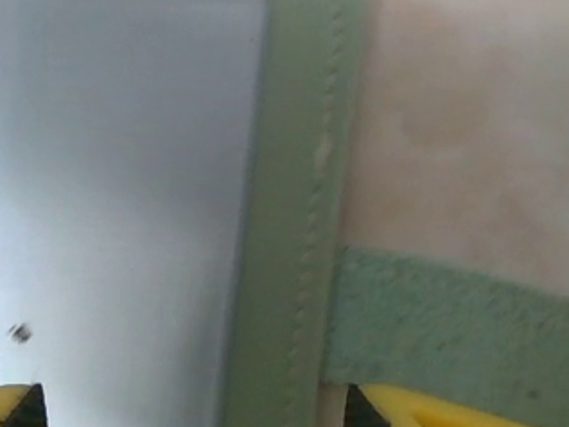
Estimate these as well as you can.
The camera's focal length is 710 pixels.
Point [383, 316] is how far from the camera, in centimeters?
10.8
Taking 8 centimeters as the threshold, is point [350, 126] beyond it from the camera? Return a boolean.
True
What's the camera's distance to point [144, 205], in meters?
0.113
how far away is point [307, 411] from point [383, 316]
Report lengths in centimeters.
1.9
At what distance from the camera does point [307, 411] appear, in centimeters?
11.2
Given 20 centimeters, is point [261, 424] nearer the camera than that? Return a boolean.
True
